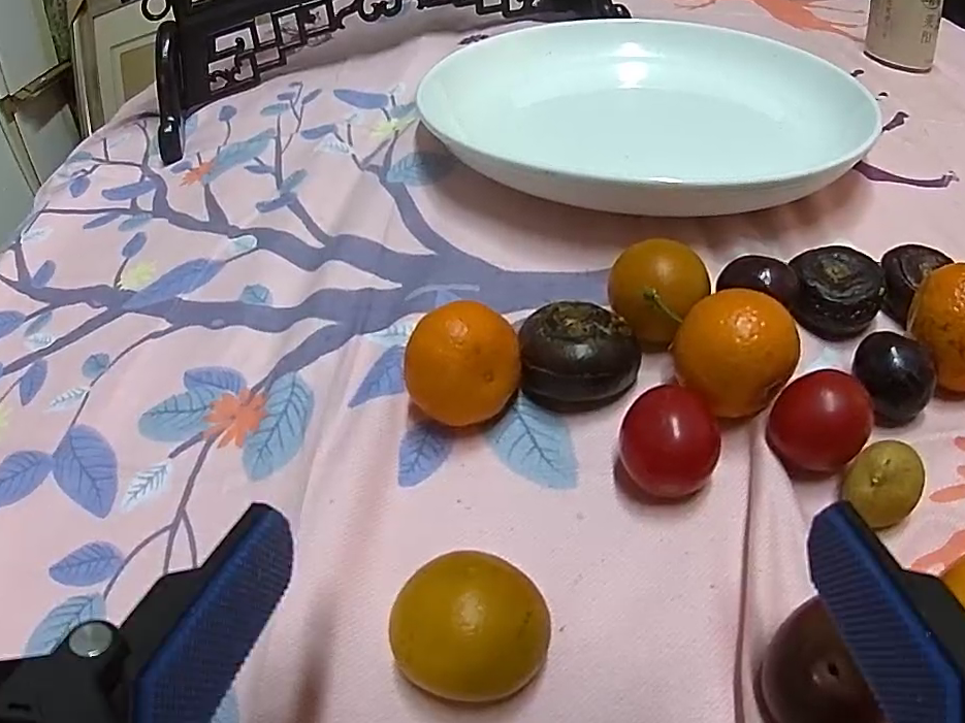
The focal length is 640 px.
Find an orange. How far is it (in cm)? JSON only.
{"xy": [740, 338], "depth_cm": 18.1}
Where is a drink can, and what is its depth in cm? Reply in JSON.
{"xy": [906, 8], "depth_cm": 41.5}
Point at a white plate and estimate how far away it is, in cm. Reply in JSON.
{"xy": [602, 116], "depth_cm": 36.1}
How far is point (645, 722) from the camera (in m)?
0.129
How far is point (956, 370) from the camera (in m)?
0.186
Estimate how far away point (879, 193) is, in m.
0.300
